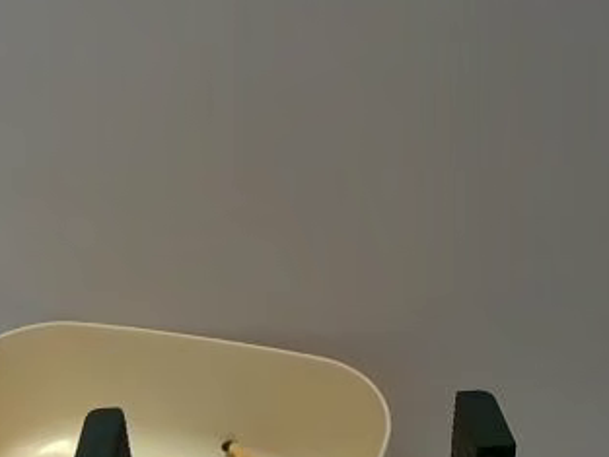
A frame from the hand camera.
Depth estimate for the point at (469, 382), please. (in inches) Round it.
approximately 14 in
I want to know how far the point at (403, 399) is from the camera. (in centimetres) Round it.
approximately 38 cm
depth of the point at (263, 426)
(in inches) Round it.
approximately 16 in
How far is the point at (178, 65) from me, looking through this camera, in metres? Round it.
approximately 0.33 m
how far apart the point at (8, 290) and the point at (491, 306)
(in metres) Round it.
approximately 0.27 m
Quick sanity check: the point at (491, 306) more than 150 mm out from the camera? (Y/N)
Y
